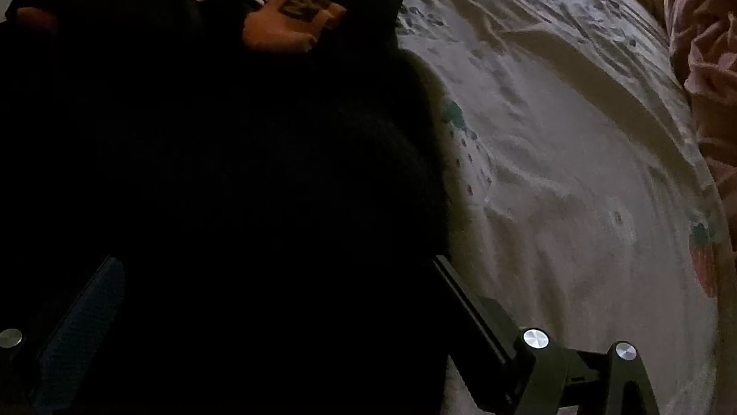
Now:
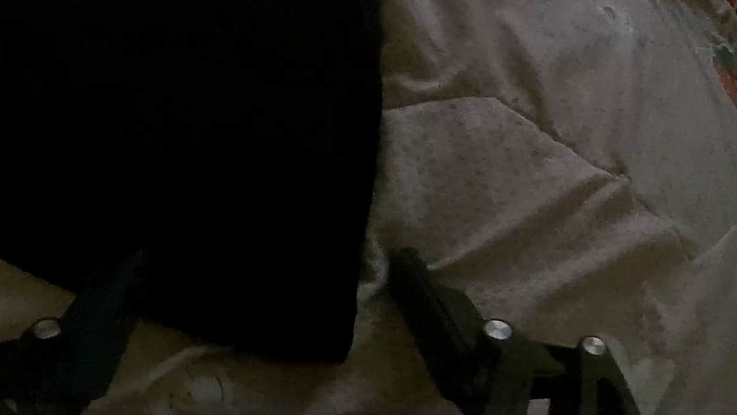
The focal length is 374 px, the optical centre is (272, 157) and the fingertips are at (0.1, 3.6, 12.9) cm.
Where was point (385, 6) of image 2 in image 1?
[456, 238]
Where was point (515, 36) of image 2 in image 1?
[550, 266]
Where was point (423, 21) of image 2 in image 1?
[486, 256]
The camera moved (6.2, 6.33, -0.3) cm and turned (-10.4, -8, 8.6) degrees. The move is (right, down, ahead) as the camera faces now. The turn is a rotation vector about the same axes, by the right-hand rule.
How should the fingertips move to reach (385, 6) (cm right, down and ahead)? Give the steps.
In image 1: (456, 238)
Lens distortion: too large to triangulate
Estimated depth: about 15.7 cm
Right of the camera: about 5.2 cm
Down from the camera: about -6.9 cm
Offset = (right, down, depth) - fingertips = (5.2, -6.9, 15.7) - (0.1, 3.6, 12.9) = (5.1, -10.5, 2.8) cm
Between the fingers? no
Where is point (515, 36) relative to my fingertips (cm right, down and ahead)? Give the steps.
In image 1: (550, 266)
Lens distortion: too large to triangulate
Estimated depth: about 14.1 cm
Right of the camera: about 11.3 cm
Down from the camera: about -5.7 cm
Offset = (right, down, depth) - fingertips = (11.3, -5.7, 14.1) - (0.1, 3.6, 12.9) = (11.2, -9.3, 1.2) cm
Between the fingers? no
